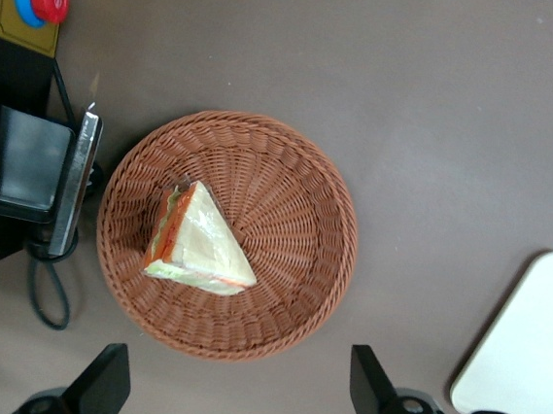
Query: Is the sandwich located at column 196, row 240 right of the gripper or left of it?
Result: left
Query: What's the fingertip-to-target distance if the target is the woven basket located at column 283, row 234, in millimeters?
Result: 302 mm
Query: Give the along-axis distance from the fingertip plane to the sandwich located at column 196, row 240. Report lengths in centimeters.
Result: 22.0 cm
